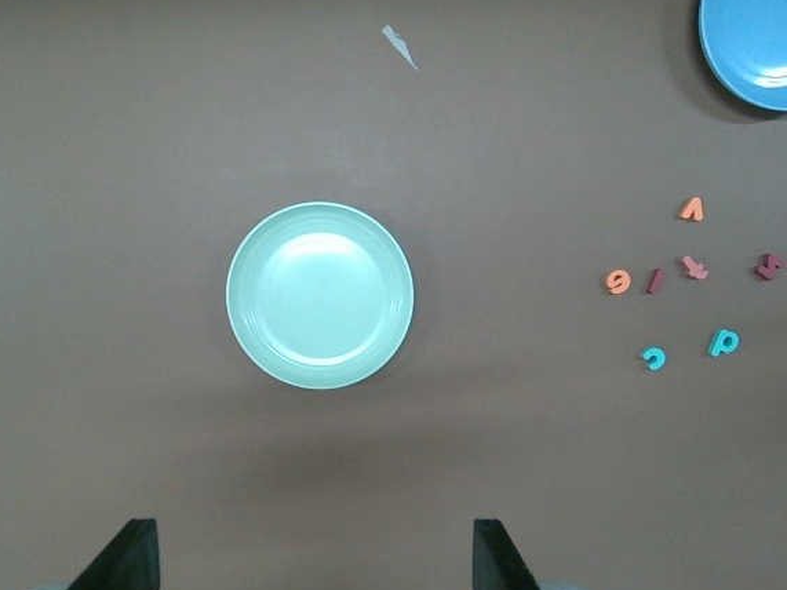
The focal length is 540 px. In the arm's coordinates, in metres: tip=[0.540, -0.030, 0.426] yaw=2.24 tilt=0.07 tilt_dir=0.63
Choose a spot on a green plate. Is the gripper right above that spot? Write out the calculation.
Green plate: at (320, 284)
Going straight down, the gripper lands at: (341, 325)
Gap right in the picture ≈ -0.022 m
Gap up in the picture ≈ 0.044 m
Picture right, in the arm's axes = (cos(yaw), sin(yaw)) = (cos(2.24), sin(2.24)) = (-0.620, 0.784)
Picture up, in the arm's axes = (-sin(yaw), cos(yaw)) = (-0.784, -0.620)
Move = gap right × picture right + gap up × picture up = -0.022 × (-0.620, 0.784) + 0.044 × (-0.784, -0.620) = (-0.021, -0.045) m
New position = tip + move = (0.540, -0.030) + (-0.021, -0.045) = (0.519, -0.075) m
Distance to move = √((-0.021)² + (-0.045)²) = 0.050 m
Lined up (within 0.02 m)? 0.050 ≥ 0.02, so no
